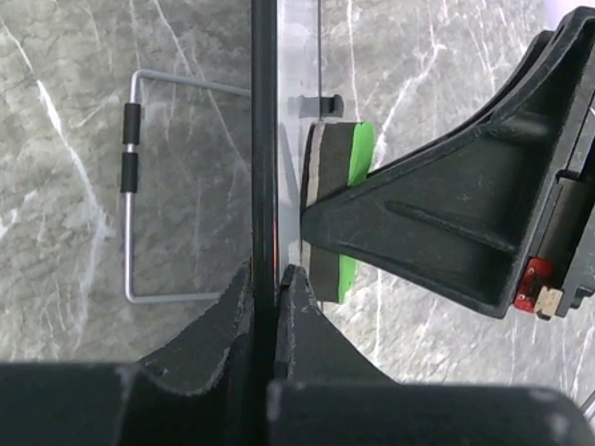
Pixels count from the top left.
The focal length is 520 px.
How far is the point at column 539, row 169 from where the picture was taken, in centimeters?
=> 16.6
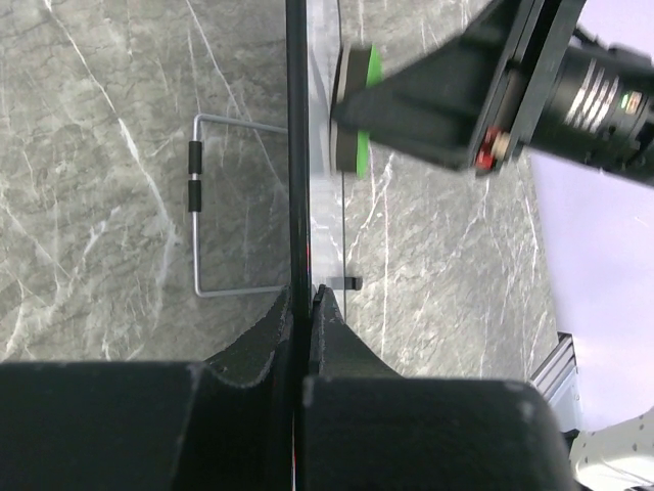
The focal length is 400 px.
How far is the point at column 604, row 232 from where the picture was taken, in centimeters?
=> 70.3
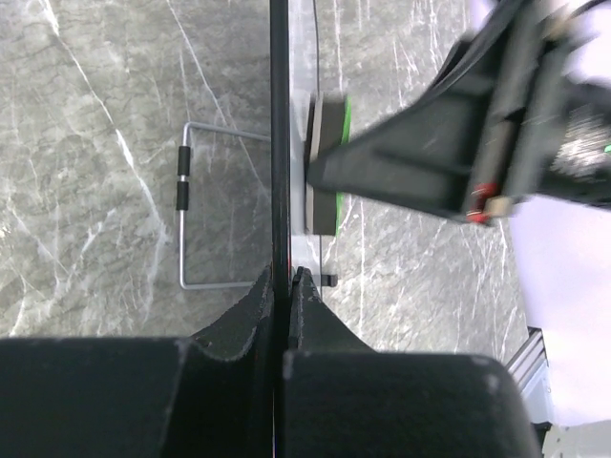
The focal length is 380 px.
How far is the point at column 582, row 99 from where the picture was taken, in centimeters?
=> 17.6
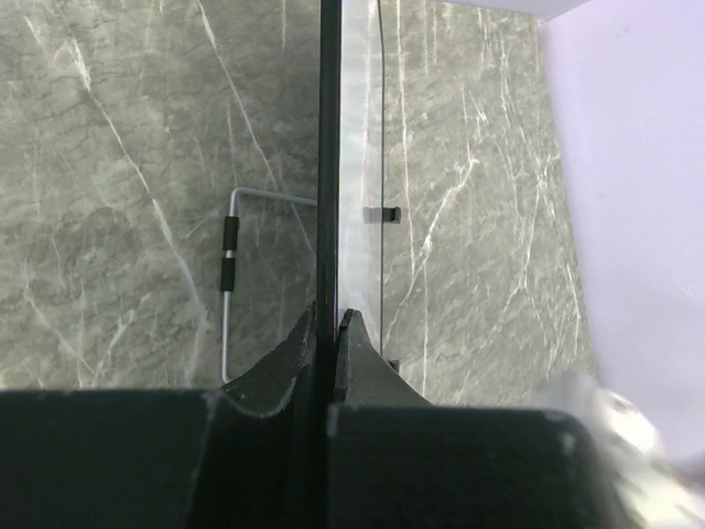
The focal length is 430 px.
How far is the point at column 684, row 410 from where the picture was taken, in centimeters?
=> 72.8
